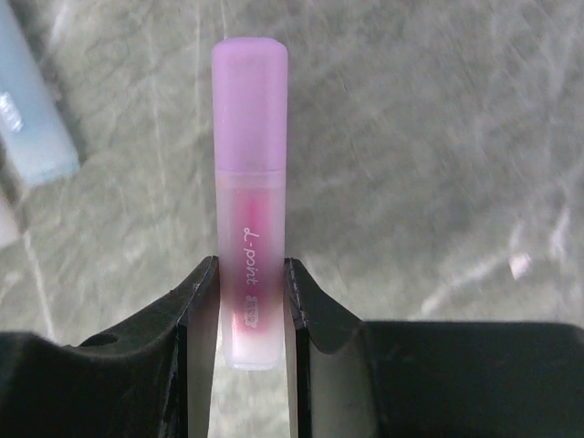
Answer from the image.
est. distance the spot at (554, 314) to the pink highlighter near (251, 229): 5.1 inches
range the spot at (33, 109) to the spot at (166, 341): 4.6 inches
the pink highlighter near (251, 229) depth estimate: 5.1 inches
